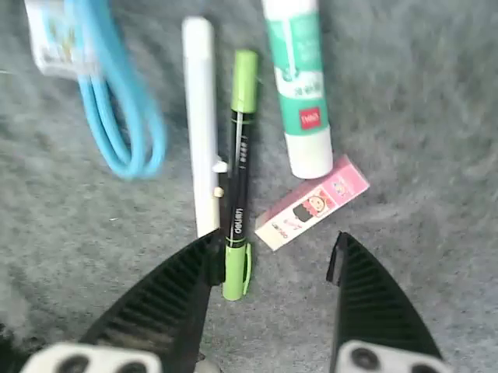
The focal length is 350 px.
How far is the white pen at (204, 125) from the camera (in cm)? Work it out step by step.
True span ≈ 1.3 cm
Edge pixels: (188, 127), (217, 124)
Span in the image = √((217 - 188)² + (127 - 124)²) = 29 px
Depth = focal length · true span / span in the image = 350 · 1.3 / 29 = 15.7 cm
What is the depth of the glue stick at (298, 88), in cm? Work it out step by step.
True span ≈ 1.9 cm
Edge pixels: (277, 90), (324, 86)
Span in the image = √((324 - 277)² + (90 - 86)²) = 47 px
Depth = focal length · true span / span in the image = 350 · 1.9 / 47 = 14.1 cm
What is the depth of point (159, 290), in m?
0.10
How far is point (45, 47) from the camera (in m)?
0.15
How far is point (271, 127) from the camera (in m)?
0.17
